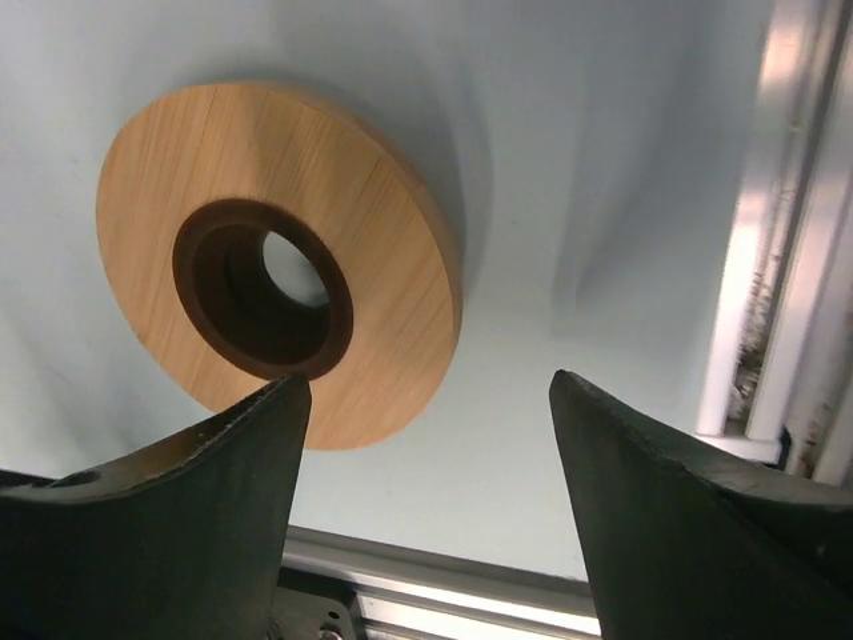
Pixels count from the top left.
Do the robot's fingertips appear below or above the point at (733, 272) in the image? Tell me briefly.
The robot's fingertips appear below the point at (733, 272) in the image.

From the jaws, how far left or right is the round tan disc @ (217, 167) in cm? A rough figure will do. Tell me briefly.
Close to 6 cm to the left.

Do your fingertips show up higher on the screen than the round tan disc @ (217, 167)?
No.

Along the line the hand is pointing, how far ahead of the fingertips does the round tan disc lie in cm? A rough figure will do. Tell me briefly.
Roughly 4 cm ahead of the tips.

